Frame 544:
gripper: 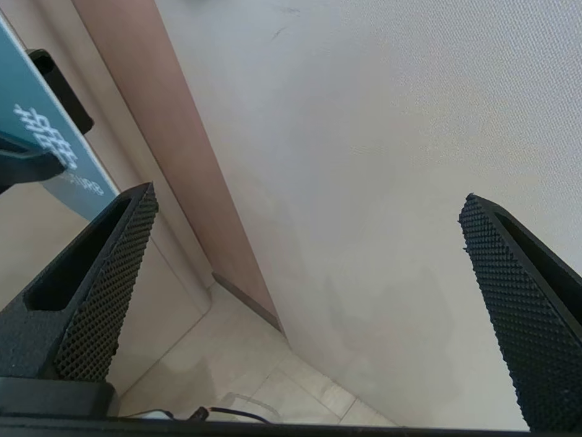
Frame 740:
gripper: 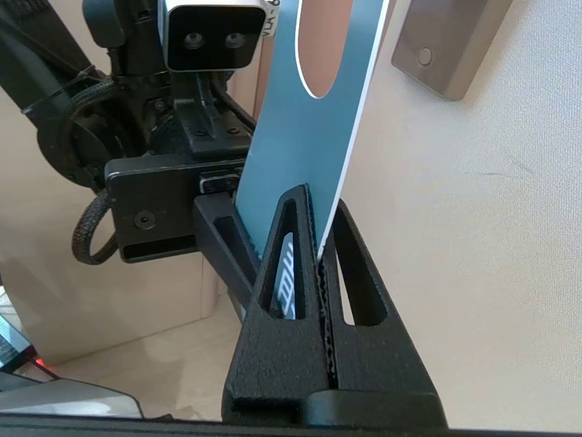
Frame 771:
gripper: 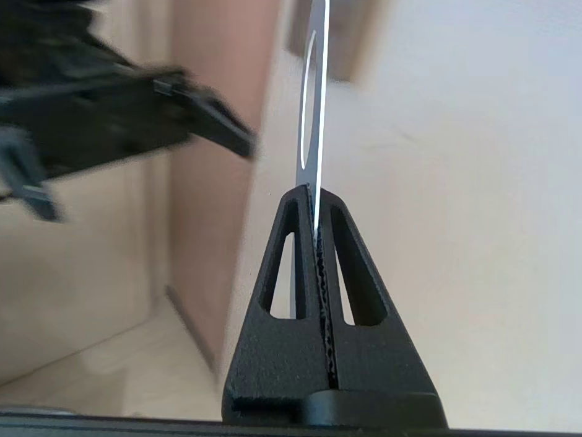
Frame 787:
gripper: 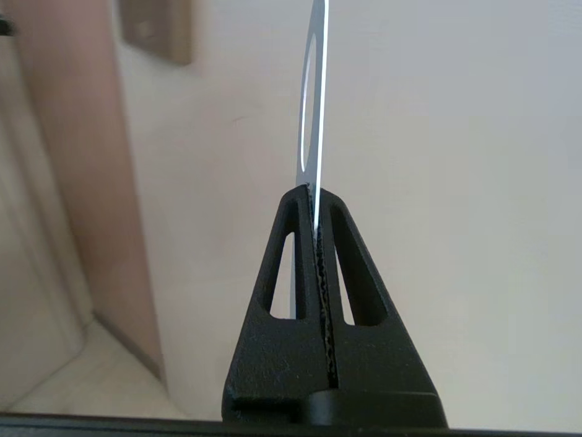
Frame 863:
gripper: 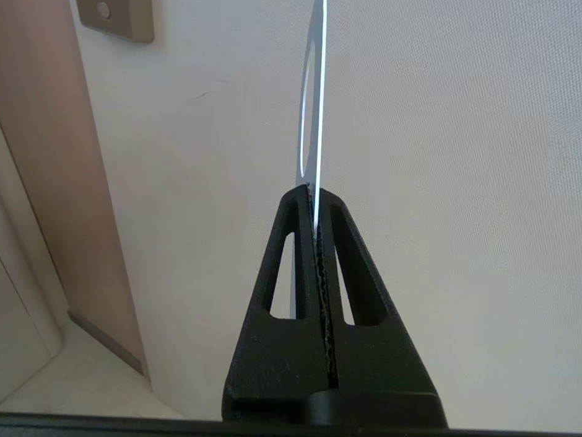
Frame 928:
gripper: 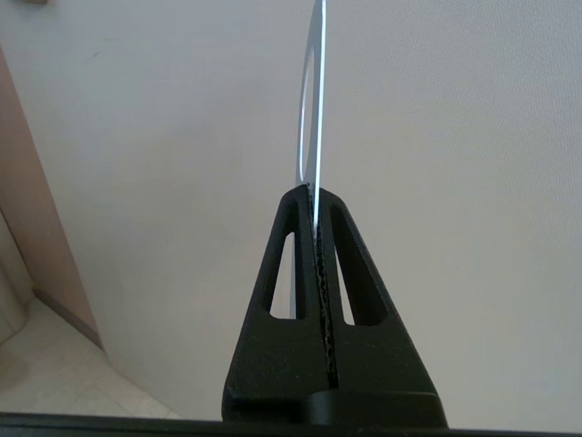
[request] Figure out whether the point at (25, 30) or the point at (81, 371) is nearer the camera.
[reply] Out of the point at (81, 371) and the point at (25, 30), closest to the camera is the point at (25, 30).
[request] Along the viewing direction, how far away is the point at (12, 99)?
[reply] The z-distance from the camera to the point at (12, 99) is 21.4 in.
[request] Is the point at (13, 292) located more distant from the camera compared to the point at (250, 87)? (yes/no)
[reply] yes
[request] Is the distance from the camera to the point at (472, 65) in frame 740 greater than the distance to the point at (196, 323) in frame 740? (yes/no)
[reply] no
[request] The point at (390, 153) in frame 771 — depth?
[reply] Looking through the camera, the point at (390, 153) in frame 771 is about 13.2 in away.
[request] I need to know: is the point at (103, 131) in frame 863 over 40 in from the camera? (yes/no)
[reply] no
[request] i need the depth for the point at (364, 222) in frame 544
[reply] In camera coordinates, the point at (364, 222) in frame 544 has a depth of 15.4 in.
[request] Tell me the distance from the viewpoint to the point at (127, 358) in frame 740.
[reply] The depth of the point at (127, 358) in frame 740 is 36.0 in.
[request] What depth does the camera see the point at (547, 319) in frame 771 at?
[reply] Measured from the camera, the point at (547, 319) in frame 771 is 10.7 in away.
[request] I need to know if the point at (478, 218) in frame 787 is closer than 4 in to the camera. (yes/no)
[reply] no
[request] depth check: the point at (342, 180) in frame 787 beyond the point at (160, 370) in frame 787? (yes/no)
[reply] no
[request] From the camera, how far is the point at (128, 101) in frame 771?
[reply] The distance from the camera to the point at (128, 101) in frame 771 is 9.2 in.
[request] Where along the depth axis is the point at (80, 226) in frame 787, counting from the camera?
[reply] The point at (80, 226) in frame 787 appears at a camera distance of 30.3 in.
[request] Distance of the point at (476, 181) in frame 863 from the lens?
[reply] The z-distance from the camera to the point at (476, 181) in frame 863 is 10.5 in.
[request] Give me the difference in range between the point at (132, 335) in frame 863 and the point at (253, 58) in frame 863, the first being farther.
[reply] Measured from the camera, the point at (132, 335) in frame 863 sits behind the point at (253, 58) in frame 863 by 20.3 in.
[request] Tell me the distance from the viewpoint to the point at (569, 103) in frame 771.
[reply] The point at (569, 103) in frame 771 appears at a camera distance of 8.9 in.
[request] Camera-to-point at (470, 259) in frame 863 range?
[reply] The distance from the camera to the point at (470, 259) in frame 863 is 11.9 in.
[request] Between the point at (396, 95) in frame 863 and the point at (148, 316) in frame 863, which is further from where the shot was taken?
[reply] Between the point at (148, 316) in frame 863 and the point at (396, 95) in frame 863, the one lying at greater depth is the point at (148, 316) in frame 863.
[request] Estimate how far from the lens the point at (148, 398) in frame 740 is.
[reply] From where the picture was taken, the point at (148, 398) in frame 740 is about 33.8 in away.
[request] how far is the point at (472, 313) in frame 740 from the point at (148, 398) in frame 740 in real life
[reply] As the crow flies, the point at (148, 398) in frame 740 to the point at (472, 313) in frame 740 is 29.8 in.
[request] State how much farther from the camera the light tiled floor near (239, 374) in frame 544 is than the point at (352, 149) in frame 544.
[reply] With the point at (352, 149) in frame 544 set to zero depth, the light tiled floor near (239, 374) in frame 544 sits at 23.0 in.
